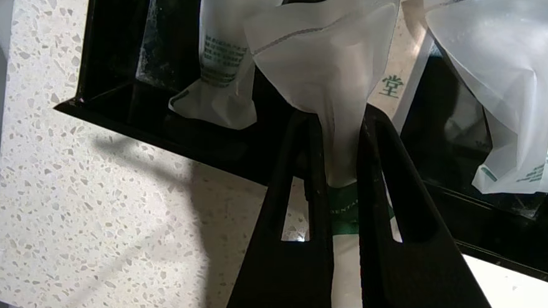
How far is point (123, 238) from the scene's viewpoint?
0.793 feet

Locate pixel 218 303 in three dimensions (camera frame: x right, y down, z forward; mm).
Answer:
(-33, 89, 249)

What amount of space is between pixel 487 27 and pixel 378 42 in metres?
0.044

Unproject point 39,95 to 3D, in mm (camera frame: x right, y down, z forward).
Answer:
(-120, -31, 215)

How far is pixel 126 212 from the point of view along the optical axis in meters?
0.234

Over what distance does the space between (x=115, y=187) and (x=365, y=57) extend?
167mm

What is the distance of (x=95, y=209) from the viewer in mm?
237

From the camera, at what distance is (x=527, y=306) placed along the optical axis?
0.215 meters

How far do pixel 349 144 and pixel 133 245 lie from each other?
167 mm

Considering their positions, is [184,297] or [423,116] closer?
[423,116]

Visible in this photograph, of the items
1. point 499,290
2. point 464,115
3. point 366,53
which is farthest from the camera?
point 499,290

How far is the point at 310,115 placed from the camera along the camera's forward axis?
127mm

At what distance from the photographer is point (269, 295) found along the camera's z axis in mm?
75

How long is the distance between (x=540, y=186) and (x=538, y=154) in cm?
2.4

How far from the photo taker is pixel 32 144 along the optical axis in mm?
227

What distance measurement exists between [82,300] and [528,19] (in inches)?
11.12

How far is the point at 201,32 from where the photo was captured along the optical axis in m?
0.155

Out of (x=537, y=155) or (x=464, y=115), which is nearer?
(x=537, y=155)

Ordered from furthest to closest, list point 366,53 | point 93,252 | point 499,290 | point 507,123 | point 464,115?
point 93,252 → point 499,290 → point 464,115 → point 507,123 → point 366,53

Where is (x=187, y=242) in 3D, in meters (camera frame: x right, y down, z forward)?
(-0.048, 0.049, 0.236)

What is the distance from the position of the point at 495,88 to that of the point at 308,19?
70mm

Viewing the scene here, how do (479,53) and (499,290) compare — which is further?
(499,290)

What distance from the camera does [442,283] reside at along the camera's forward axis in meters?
0.074
